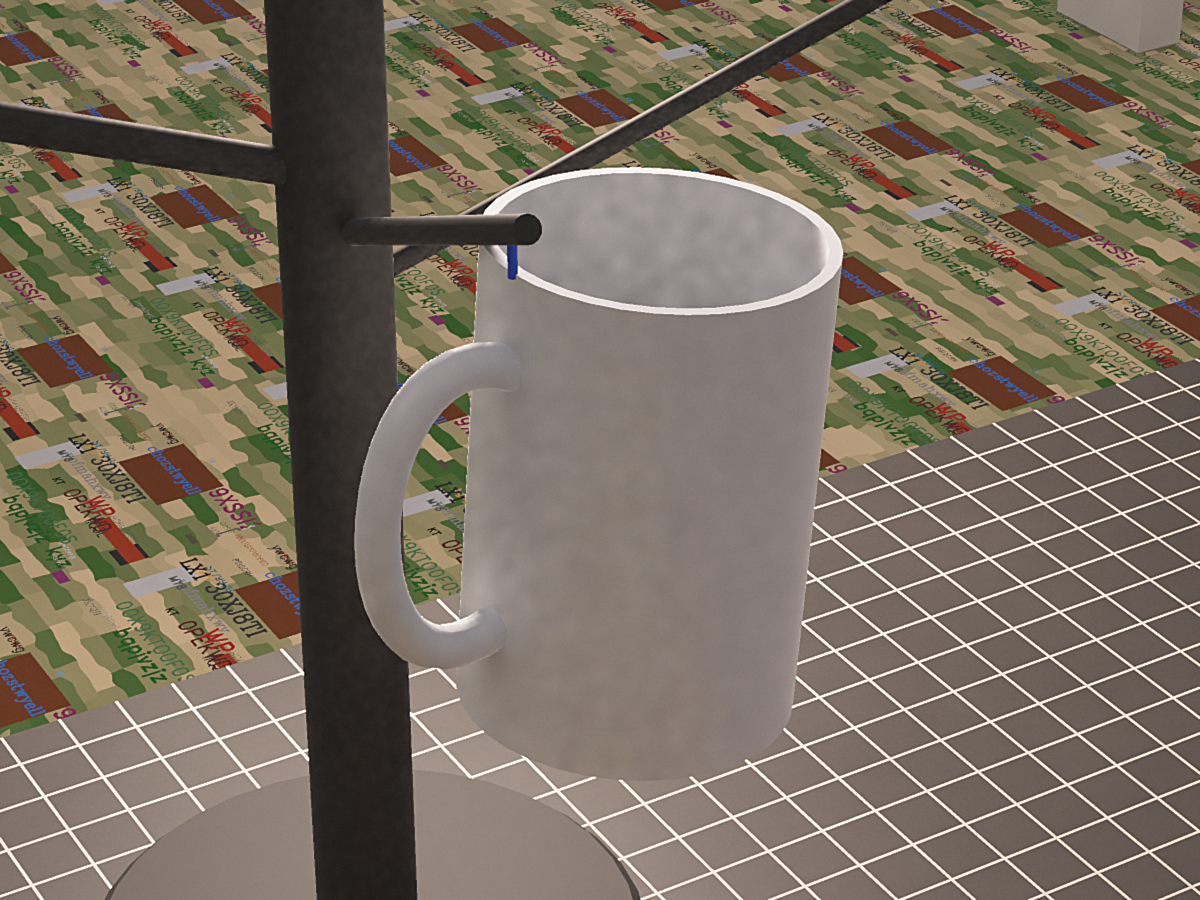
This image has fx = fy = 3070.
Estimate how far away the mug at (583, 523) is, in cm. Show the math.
Physical size ≈ 13.7 cm
Endpoints: (556, 768), (623, 168)
Apparent size = √((623 - 556)² + (768 - 168)²) = 604 px
Distance from the camera = focal length · physical size / apparent size = 3070 · 13.7 / 604 = 69.6 cm
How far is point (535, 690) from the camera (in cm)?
68.0
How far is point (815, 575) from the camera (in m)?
1.04
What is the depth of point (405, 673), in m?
0.81
